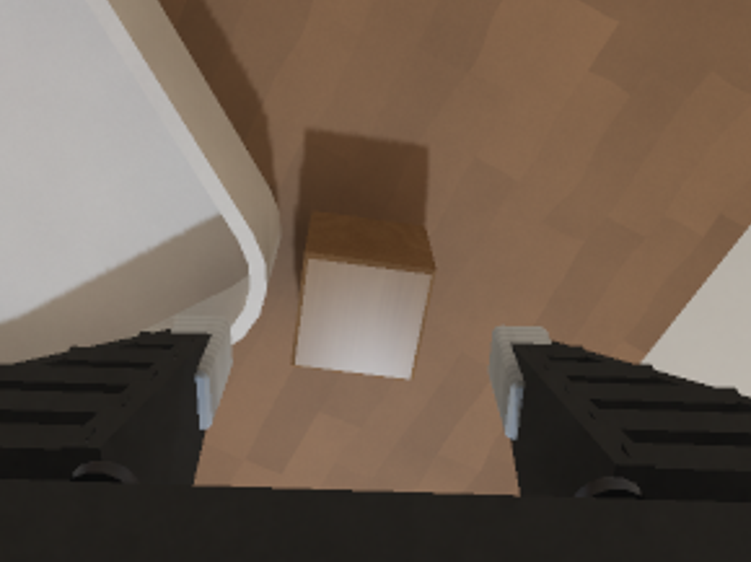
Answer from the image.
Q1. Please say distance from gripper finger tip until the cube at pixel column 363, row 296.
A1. 2.4 in

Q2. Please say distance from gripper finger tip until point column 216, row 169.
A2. 2.6 in

